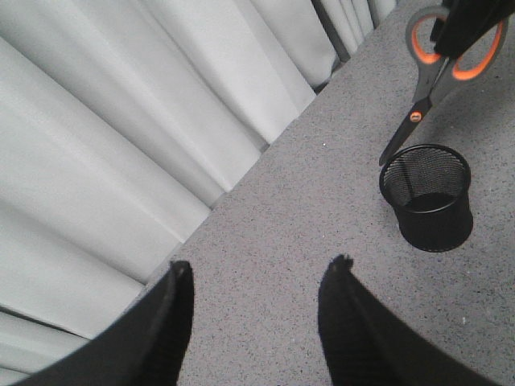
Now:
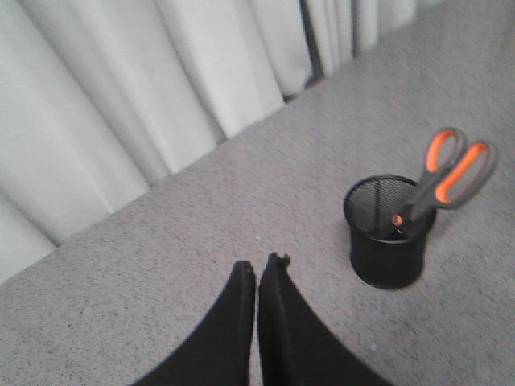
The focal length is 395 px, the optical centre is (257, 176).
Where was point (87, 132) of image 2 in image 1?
[144, 179]
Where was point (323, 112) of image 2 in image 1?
[357, 93]
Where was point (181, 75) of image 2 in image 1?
[212, 101]
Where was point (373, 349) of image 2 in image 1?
[464, 323]
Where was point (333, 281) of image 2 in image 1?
[409, 264]
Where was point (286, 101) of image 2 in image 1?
[317, 92]
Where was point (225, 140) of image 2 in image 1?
[268, 147]
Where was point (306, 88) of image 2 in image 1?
[333, 72]
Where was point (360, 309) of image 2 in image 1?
[443, 287]
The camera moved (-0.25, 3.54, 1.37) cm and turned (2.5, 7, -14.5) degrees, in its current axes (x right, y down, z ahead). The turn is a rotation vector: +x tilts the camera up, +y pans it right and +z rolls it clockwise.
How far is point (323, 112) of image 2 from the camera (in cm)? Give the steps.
Match in image 1: (357, 93)
Lens distortion: small
Corrected for the turn = (357, 93) rotated by (-2.5, -7, 14.5) degrees = (322, 133)
Parallax in y = 133 - 112 = 21 px
Pixels from centre = 133 - 176 = -43 px
Depth = (focal length · move down - pixels from centre · move ahead) / parallax = (395 · 3.54 - (-43) · 1.37) / 21 = (1398.3 - (-58.91)) / 21 = 1457.21 / 21 = 69.4 cm
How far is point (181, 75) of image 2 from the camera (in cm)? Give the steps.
Match in image 1: (212, 101)
Lens distortion: small
Corrected for the turn = (212, 101) rotated by (-2.5, -7, 14.5) degrees = (182, 102)
Parallax in y = 102 - 75 = 27 px
Pixels from centre = 102 - 176 = -74 px
Depth = (focal length · move down - pixels from centre · move ahead) / parallax = (395 · 3.54 - (-74) · 1.37) / 27 = (1398.3 - (-101.38)) / 27 = 1499.68 / 27 = 55.5 cm
